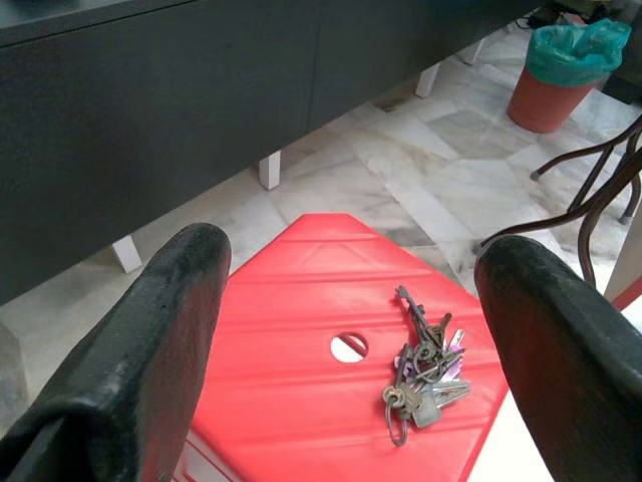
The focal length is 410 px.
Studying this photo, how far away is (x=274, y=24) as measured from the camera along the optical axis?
25.17 inches

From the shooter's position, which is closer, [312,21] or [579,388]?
[579,388]

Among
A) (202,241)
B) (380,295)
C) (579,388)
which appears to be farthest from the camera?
(380,295)

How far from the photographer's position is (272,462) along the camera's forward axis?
0.309 m

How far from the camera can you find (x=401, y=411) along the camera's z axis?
331 mm

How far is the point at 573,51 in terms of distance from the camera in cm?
135.0

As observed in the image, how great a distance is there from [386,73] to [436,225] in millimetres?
405

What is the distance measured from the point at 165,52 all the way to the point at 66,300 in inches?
22.74

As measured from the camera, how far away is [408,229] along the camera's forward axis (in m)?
1.071

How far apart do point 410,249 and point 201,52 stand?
667 millimetres

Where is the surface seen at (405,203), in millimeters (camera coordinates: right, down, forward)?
(225, -108, 1127)

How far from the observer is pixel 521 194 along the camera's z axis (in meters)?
1.213

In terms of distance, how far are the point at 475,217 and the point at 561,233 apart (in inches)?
9.64

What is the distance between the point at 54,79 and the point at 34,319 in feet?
1.836

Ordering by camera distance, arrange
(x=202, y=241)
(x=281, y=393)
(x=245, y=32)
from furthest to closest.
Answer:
(x=245, y=32), (x=281, y=393), (x=202, y=241)

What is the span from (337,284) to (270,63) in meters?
0.452

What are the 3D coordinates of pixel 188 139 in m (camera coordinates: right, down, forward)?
(-0.214, -0.164, 0.647)

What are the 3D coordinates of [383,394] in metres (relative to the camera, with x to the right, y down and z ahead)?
(0.050, 0.125, 0.339)

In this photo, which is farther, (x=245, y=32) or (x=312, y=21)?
(x=312, y=21)

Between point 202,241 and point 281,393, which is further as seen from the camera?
point 281,393

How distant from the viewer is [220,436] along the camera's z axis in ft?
1.036

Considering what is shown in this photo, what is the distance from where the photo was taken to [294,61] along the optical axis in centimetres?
72.9

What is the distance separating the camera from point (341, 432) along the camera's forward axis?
327 mm
